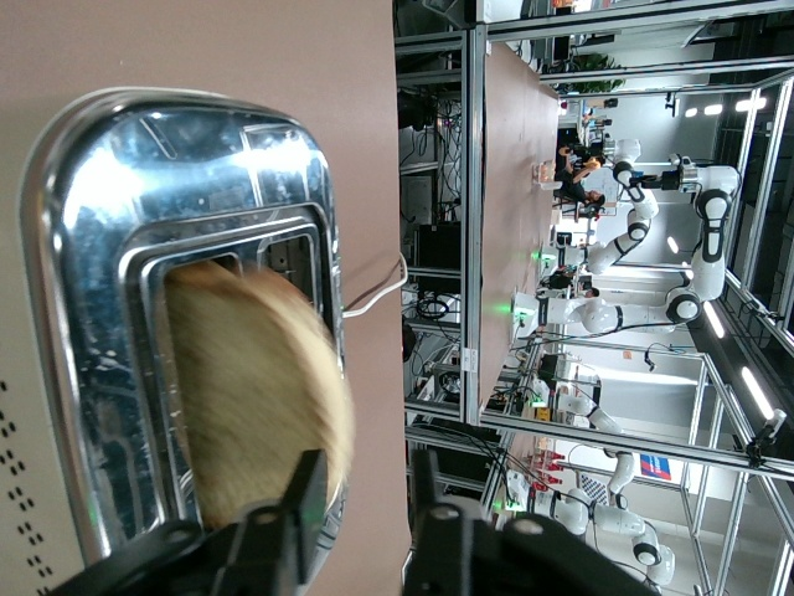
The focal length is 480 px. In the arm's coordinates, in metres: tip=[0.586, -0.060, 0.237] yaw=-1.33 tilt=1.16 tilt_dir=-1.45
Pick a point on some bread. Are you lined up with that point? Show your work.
Bread: pixel (263, 388)
Going straight down, the gripper lands at: (282, 454)
Gap right in the picture ≈ -0.004 m
Gap up in the picture ≈ 0.028 m
Picture right, in the arm's axes = (cos(yaw), sin(yaw)) = (cos(-1.33), sin(-1.33)) = (0.238, -0.971)
Picture up, in the arm's axes = (-sin(yaw), cos(yaw)) = (0.971, 0.238)
Move = gap right × picture right + gap up × picture up = -0.004 × (0.238, -0.971) + 0.028 × (0.971, 0.238) = (0.026, 0.011) m
Target = tip + move = (0.586, -0.060) + (0.026, 0.011) = (0.612, -0.049) m
Distance to move = √(0.026² + 0.011²) = 0.028 m
Lined up (within 0.02 m)? 0.028 ≥ 0.02, so no
